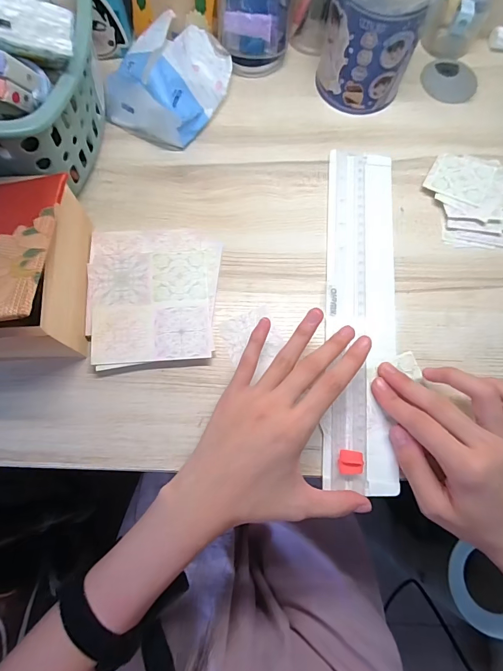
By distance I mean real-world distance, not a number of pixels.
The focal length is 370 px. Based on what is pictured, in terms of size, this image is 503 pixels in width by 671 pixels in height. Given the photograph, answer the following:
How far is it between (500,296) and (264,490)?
0.278m

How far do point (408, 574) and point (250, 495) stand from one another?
0.857 m

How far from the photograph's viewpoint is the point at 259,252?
35.2 centimetres

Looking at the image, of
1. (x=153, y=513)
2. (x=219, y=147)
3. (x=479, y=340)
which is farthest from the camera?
(x=219, y=147)

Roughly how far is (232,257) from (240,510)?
21.7cm

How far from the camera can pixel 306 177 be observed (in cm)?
37.7

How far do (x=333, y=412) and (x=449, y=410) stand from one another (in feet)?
0.277

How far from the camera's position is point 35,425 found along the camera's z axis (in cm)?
30.9

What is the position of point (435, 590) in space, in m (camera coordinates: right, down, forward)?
(0.396, 0.550, 0.773)

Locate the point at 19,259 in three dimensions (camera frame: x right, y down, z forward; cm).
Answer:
(-15.1, -4.9, 24.0)

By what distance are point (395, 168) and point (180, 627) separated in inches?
20.74

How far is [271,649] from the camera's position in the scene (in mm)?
358

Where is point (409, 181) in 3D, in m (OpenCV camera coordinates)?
(0.155, -0.150, 0.374)

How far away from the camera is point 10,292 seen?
226 mm

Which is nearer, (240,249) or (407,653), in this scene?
(240,249)

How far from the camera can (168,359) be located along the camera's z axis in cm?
31.0

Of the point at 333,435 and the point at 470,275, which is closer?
the point at 333,435

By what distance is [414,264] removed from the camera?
1.150ft

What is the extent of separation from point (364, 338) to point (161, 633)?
0.376 m

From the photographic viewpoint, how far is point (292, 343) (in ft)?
0.965

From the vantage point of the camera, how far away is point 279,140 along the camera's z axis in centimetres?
39.2

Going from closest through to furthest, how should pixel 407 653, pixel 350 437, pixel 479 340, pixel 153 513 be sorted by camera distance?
pixel 153 513
pixel 350 437
pixel 479 340
pixel 407 653
